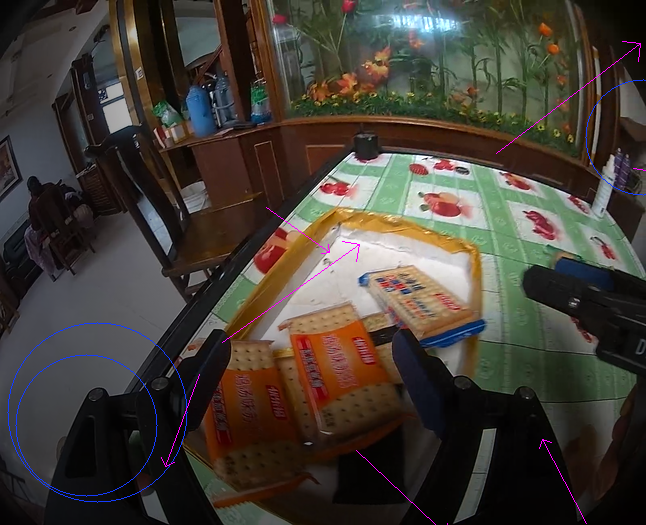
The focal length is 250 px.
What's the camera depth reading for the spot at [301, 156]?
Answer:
52.8 in
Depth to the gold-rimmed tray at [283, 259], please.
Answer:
9.5 in
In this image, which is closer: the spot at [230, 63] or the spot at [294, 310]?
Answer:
the spot at [294, 310]
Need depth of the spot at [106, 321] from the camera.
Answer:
50.8 in
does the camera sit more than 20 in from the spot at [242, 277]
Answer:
no
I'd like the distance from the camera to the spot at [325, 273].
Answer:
11.1 in
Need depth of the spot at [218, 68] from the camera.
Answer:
48.8 in
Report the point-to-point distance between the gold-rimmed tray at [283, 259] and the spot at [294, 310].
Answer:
2.1 in
